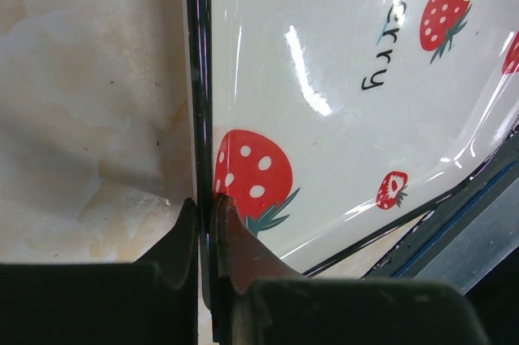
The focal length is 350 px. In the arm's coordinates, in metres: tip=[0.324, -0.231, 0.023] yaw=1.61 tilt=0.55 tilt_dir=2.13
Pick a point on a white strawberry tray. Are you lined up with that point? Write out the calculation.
White strawberry tray: pixel (377, 72)
Where the gripper would land: (202, 194)
Gap right in the image ~ 0.092 m
Gap up in the image ~ 0.040 m
Image right, in the arm's axes = (cos(yaw), sin(yaw)) = (cos(1.61), sin(1.61)) = (-0.039, 0.999)
Image up, in the arm's axes = (-sin(yaw), cos(yaw)) = (-0.999, -0.039)
Move = gap right * image right + gap up * image up = 0.092 * (-0.039, 0.999) + 0.040 * (-0.999, -0.039) = (-0.044, 0.090) m
Goal = tip + move = (0.324, -0.231) + (-0.044, 0.090) = (0.280, -0.141) m
Length of the move = sqrt((-0.044)**2 + 0.090**2) = 0.100 m
Lined up (within 0.02 m)? 0.100 >= 0.02, so no
